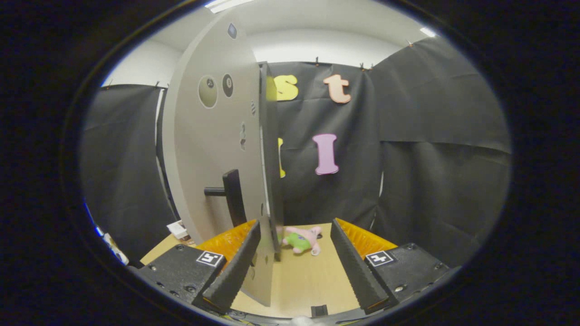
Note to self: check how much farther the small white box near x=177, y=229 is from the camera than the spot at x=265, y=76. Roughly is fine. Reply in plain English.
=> It's 0.18 m deeper.
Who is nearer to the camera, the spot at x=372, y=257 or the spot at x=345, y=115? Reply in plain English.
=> That's the spot at x=372, y=257.
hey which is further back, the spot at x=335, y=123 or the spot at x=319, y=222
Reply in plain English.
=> The spot at x=319, y=222, by depth.
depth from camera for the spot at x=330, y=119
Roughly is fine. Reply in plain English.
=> Roughly 1.04 m.
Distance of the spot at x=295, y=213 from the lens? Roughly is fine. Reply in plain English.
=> Maybe 1.19 m.
